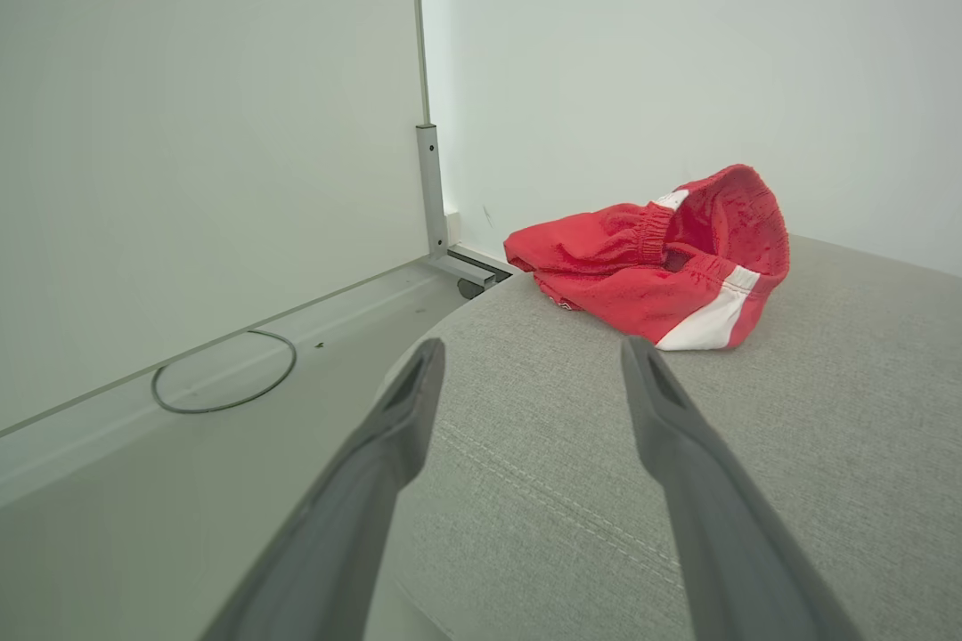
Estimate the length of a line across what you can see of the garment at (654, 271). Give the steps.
Actual size ~ 11.2 cm
Edge pixels: (634, 205), (678, 349)
Size in pixels = sqrt((678 - 634)**2 + (349 - 205)**2) = 151 px
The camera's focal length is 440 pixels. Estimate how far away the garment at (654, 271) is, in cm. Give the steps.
Depth = focal length * actual size / size in pixels = 440 * 11.2 / 151 = 32.6 cm
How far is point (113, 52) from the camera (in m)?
0.517
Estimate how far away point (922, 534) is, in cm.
21.0
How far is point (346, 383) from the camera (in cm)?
79.4
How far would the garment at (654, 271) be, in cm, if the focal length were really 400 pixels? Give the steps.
Depth = focal length * actual size / size in pixels = 400 * 11.2 / 151 = 29.7 cm
